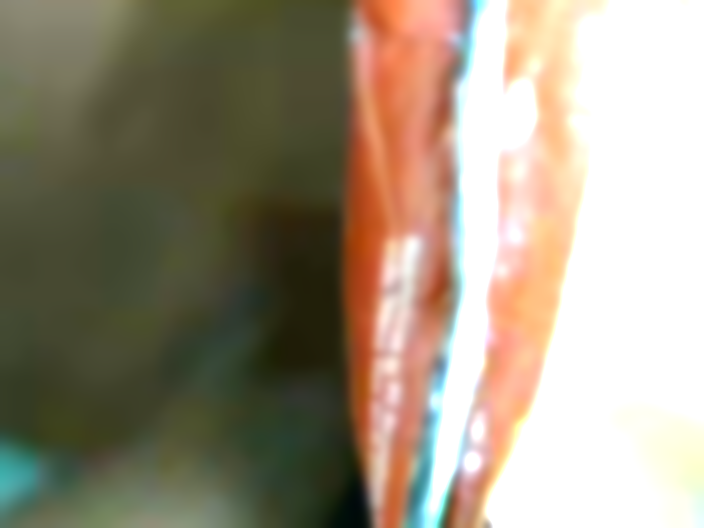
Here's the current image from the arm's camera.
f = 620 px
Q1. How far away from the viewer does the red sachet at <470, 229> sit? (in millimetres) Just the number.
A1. 55

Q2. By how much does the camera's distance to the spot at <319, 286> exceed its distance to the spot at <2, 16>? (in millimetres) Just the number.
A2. 22

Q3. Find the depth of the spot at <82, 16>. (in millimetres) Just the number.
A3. 73

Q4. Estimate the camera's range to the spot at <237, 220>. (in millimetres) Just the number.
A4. 85

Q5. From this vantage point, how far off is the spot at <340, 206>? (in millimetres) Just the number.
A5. 89

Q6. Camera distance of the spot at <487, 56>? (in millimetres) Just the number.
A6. 53

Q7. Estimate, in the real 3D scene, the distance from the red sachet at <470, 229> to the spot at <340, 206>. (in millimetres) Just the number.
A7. 37

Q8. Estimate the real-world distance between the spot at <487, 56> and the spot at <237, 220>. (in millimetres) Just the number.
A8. 44

